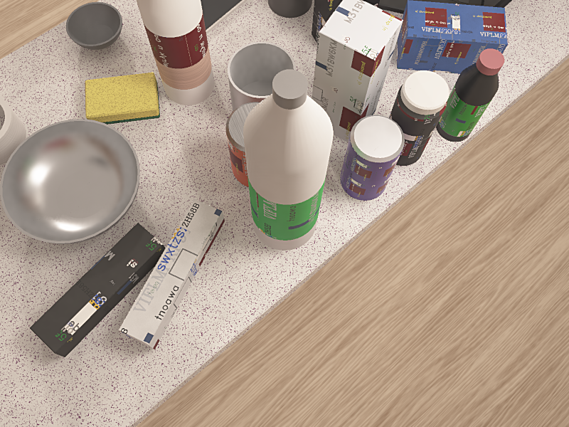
What's the distance to the box at (173, 275) from the camera position (centimeters)? approximately 68.1 cm
If I'm looking through this camera, how far away is the can at (370, 156) (centimeters)? approximately 65.4 cm
Can you tell how far the surface at (247, 7) is from the camera (centimeters)? approximately 89.2 cm
Compute the depth of the bowl at (70, 181) in camera coordinates. Give it in centimeters. approximately 76.5 cm
How far is the surface at (464, 87) from me, looking through this camera (centimeters)? approximately 70.3 cm
Depth reading at the surface at (111, 282) (centimeters)? approximately 67.9 cm
